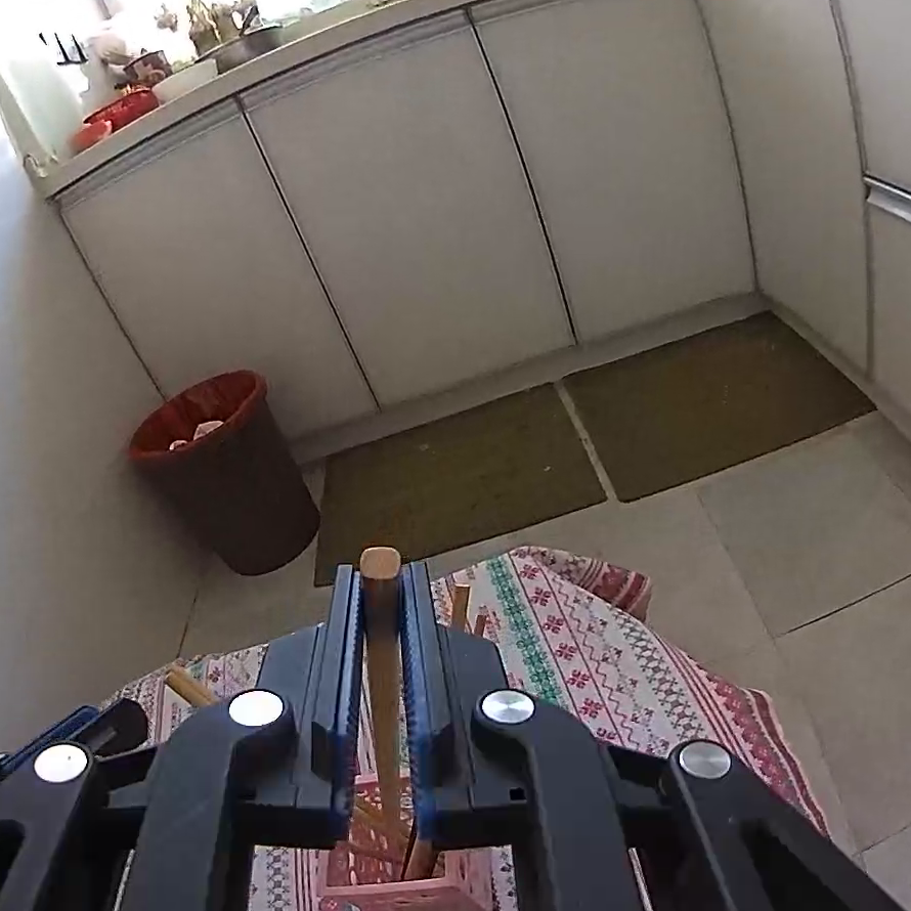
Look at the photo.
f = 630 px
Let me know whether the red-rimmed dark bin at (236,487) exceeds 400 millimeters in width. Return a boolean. False
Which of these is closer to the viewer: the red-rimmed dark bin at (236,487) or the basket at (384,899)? basket
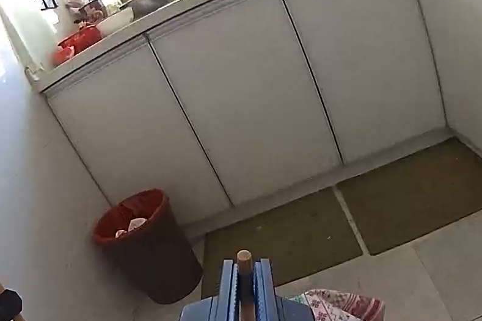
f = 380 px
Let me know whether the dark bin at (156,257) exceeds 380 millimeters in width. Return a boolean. False
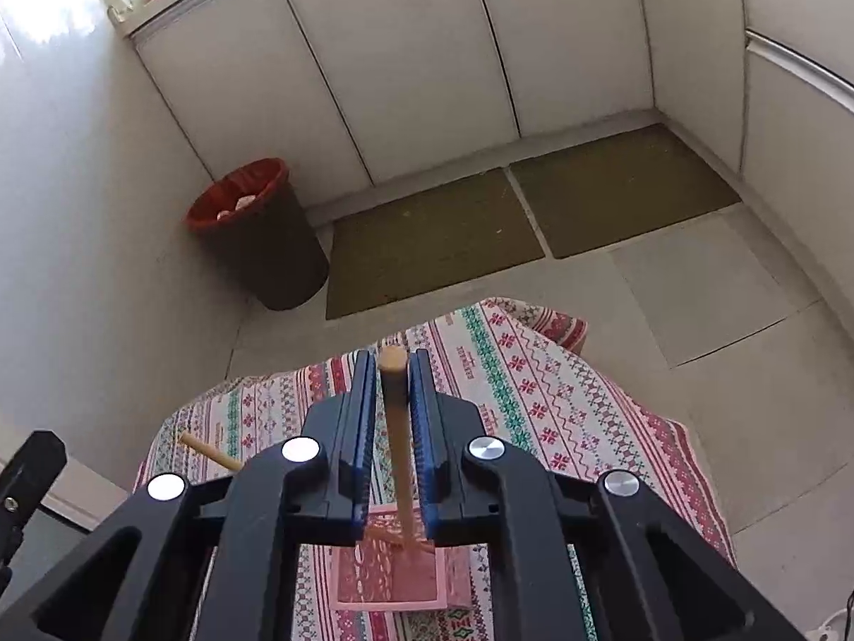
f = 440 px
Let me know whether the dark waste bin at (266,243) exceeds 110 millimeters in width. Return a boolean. True
